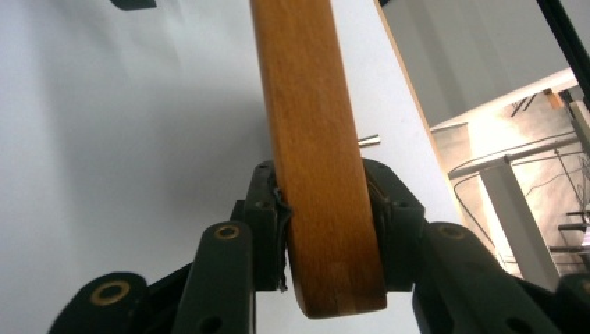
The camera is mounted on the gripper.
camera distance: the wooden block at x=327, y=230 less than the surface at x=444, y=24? yes
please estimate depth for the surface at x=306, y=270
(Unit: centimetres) 8.0 cm.
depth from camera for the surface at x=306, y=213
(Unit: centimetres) It's about 8.2 cm away.
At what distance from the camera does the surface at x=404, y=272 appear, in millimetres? Somewhere near 80 mm.
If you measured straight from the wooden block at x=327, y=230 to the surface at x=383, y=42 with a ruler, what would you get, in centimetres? roughly 39.9 cm
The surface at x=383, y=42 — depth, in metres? Depth: 0.413 m.
